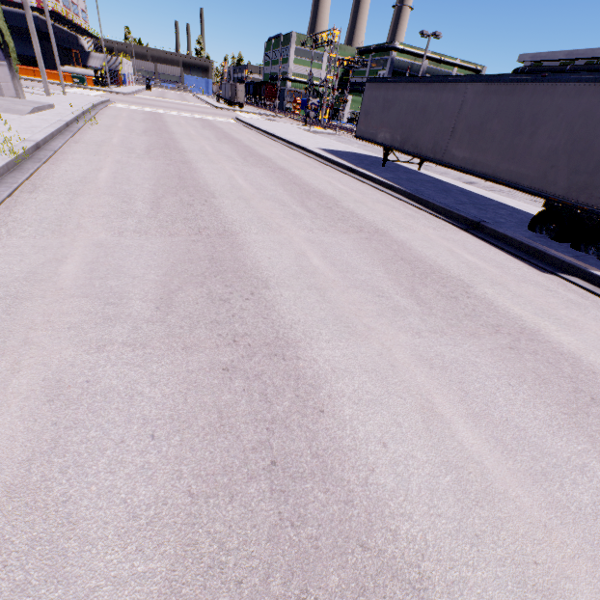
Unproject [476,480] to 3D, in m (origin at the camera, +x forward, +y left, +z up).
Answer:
(2.51, -1.43, -1.47)

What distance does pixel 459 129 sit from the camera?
10.8 m

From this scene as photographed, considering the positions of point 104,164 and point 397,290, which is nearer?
point 397,290

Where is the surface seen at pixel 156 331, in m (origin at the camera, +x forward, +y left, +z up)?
(3.49, 1.61, -0.35)

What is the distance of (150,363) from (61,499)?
49.4 inches

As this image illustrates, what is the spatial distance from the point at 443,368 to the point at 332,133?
3401 centimetres

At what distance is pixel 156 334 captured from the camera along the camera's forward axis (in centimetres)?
345

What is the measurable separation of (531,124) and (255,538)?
11.4 metres

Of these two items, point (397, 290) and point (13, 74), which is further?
point (13, 74)

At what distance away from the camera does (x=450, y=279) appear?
19.0 feet

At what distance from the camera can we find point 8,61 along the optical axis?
53.1ft

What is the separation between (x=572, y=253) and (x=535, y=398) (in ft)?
20.0

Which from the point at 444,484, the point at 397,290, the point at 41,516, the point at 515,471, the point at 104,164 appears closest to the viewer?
the point at 41,516

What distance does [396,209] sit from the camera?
9.68 meters

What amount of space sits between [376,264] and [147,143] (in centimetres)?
1253

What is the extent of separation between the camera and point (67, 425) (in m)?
2.44

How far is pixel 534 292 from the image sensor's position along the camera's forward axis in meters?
5.81

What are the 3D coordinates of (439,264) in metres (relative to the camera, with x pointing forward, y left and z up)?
(6.32, -2.87, 0.73)

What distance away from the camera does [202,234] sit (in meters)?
5.92

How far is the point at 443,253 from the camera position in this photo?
273 inches

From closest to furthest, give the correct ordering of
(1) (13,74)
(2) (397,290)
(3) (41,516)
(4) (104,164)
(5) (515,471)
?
(3) (41,516)
(5) (515,471)
(2) (397,290)
(4) (104,164)
(1) (13,74)

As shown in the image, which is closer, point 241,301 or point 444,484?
point 444,484

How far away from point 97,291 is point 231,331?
184cm
